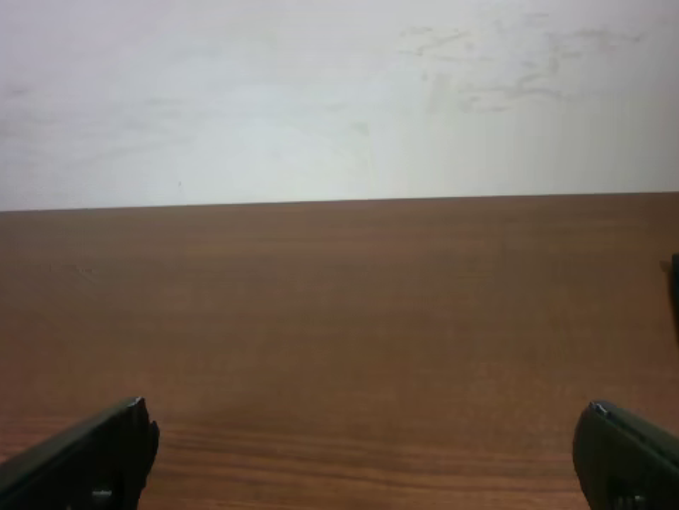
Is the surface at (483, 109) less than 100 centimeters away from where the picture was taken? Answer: yep
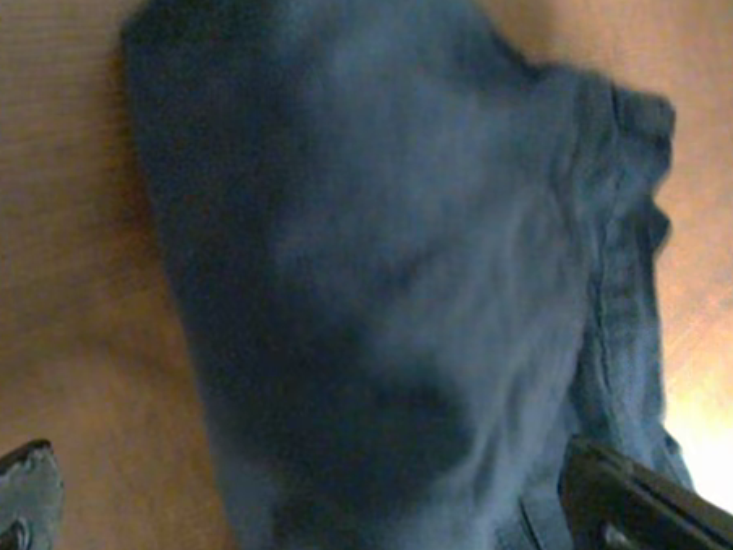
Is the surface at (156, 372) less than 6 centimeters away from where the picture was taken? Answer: nope
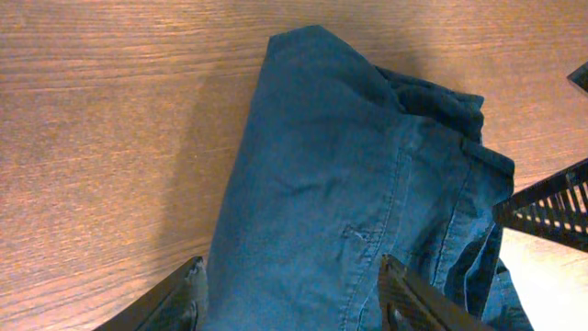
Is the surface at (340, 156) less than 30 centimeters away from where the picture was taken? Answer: yep
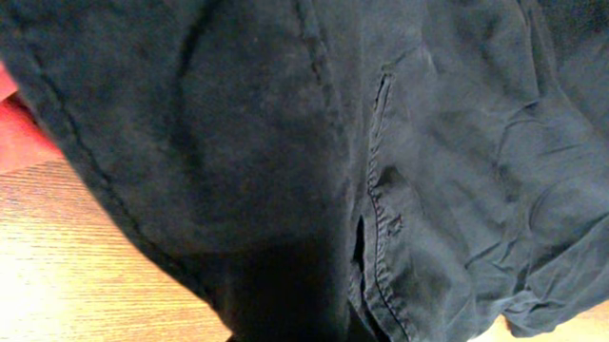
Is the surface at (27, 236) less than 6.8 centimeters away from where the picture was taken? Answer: nope
